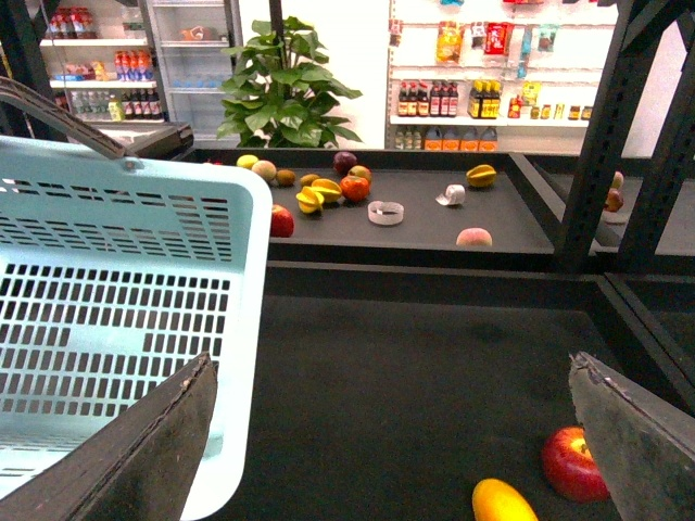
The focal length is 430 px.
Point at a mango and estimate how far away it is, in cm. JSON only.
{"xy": [502, 503], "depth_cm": 46.2}
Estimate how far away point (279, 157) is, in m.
1.60
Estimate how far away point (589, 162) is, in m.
0.73
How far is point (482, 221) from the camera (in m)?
1.15
